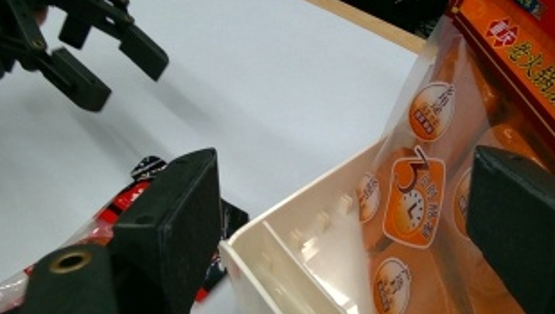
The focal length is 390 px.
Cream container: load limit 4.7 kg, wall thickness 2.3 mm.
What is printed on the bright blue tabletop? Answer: The tabletop is white, not blue, and looks plain.
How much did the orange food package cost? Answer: The photo doesn't show its price.
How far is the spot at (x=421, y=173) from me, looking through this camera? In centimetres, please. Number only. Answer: 21.4
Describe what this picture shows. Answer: Black gripper fingers are near a clear and orange food package over a cream-coloured plastic container on a white table, with a red and black packet to the left and another black gripper at the upper left.
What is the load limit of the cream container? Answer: 4.7 kg
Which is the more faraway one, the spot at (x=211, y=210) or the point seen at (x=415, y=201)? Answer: point seen at (x=415, y=201)
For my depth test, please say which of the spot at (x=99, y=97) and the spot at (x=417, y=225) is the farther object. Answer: spot at (x=99, y=97)
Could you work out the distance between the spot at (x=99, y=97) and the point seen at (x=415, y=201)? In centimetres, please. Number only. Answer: 20.6
